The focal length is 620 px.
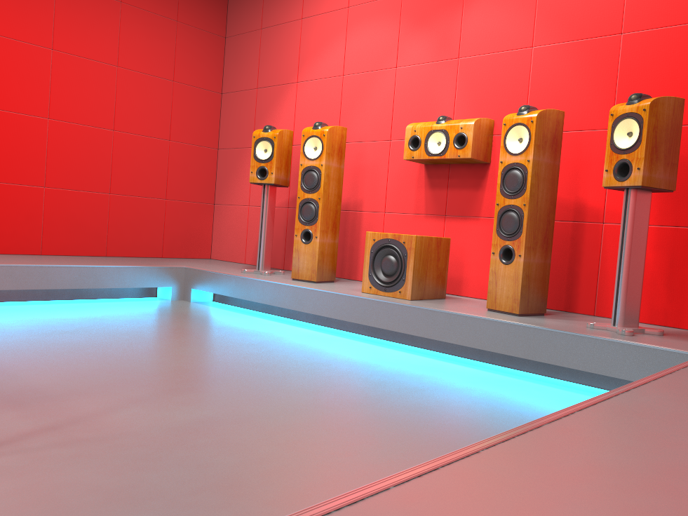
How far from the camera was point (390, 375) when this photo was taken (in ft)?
8.77

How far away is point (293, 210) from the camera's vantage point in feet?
16.3

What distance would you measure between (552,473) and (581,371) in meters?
1.96

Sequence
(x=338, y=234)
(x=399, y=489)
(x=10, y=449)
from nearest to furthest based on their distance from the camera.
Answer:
(x=399, y=489), (x=10, y=449), (x=338, y=234)

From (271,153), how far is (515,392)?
8.26ft

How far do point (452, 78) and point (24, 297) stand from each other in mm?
3063

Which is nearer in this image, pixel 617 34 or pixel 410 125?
pixel 617 34

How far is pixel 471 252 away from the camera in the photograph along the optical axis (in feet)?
12.6

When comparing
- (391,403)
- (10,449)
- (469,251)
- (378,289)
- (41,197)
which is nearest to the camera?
(10,449)

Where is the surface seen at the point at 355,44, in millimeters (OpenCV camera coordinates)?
(87, -1559, 4544)

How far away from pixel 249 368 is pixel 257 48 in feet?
11.6

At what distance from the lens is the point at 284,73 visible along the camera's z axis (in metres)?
5.07

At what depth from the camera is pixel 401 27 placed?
4.26 m

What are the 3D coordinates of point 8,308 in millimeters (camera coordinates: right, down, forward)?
(-1969, 294, 3653)

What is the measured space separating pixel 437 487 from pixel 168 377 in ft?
5.49

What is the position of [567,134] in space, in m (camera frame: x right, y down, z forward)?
(1.25, -0.69, 3.46)

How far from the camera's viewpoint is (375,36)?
4.42 m

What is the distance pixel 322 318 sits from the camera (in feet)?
12.8

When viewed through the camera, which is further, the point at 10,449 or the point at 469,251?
the point at 469,251

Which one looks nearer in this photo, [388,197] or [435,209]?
[435,209]

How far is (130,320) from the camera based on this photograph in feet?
11.6

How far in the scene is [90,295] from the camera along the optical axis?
14.0 ft

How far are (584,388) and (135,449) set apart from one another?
6.32ft
